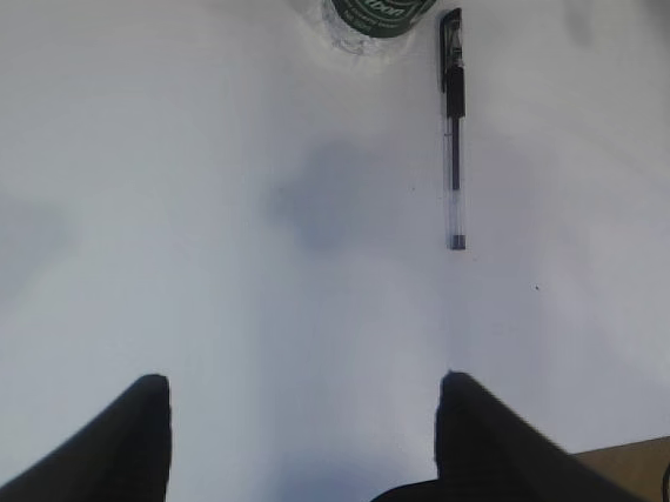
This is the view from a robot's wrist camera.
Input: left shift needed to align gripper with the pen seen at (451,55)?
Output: No.
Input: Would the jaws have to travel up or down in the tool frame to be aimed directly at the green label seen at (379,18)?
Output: up
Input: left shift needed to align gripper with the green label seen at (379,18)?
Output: No.
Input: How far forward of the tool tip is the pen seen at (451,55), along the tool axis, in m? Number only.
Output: 0.287
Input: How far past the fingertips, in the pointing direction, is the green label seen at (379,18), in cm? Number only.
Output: 23.6
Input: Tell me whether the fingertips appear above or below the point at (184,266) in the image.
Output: Below.
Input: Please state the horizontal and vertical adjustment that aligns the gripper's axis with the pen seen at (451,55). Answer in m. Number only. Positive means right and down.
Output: [0.095, -0.063]
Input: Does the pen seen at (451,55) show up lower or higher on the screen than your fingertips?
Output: Higher.
